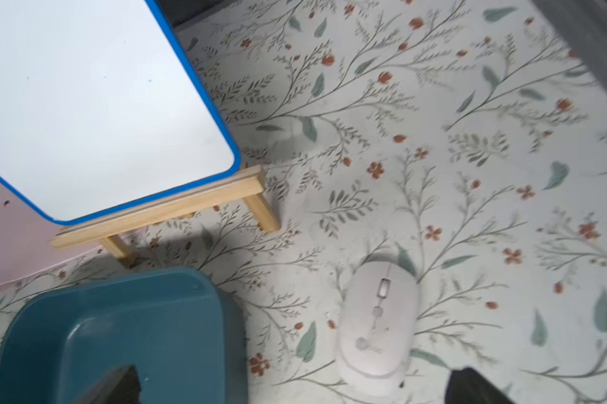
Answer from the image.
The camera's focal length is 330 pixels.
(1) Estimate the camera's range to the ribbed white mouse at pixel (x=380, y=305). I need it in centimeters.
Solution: 27.0 cm
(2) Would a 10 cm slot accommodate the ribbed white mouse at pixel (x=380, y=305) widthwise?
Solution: yes
